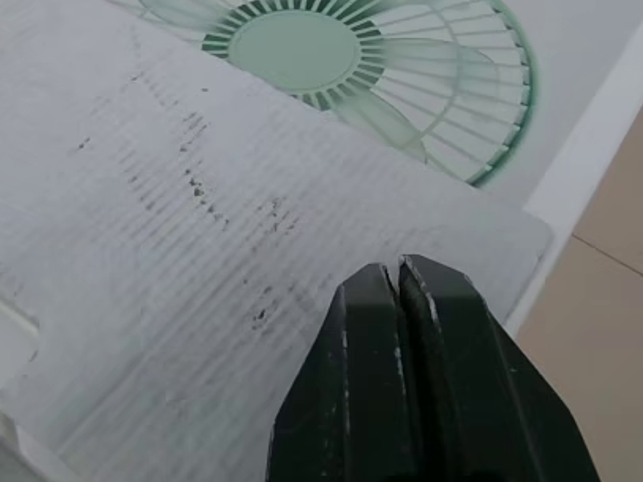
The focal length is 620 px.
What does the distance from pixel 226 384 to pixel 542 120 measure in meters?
0.09

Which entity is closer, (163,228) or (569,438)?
(569,438)

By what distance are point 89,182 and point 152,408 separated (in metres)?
0.05

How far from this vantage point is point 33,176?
4.67 inches

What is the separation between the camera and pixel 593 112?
131 millimetres

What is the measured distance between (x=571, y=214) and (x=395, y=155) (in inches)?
1.41

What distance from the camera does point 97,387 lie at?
3.72 inches

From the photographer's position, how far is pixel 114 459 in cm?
8.8

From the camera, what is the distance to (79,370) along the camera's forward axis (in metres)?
0.10

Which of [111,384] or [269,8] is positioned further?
[269,8]

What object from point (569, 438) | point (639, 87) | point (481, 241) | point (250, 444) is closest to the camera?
point (569, 438)

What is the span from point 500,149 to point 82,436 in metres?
0.09

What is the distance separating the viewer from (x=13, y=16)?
149 millimetres

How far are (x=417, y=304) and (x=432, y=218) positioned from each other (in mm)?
36

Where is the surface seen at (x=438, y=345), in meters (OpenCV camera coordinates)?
(0.013, 0.012, 0.070)

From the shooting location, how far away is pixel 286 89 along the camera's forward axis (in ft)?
0.44

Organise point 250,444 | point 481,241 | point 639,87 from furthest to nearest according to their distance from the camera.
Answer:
point 639,87, point 481,241, point 250,444

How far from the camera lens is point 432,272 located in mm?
90

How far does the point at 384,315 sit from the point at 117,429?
0.142 feet

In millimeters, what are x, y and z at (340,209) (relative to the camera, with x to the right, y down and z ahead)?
(3, -6, 116)

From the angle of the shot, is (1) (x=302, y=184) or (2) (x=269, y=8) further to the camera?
(2) (x=269, y=8)

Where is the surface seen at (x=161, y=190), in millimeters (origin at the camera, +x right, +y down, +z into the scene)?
(-30, -10, 117)

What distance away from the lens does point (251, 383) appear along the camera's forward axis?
95 millimetres
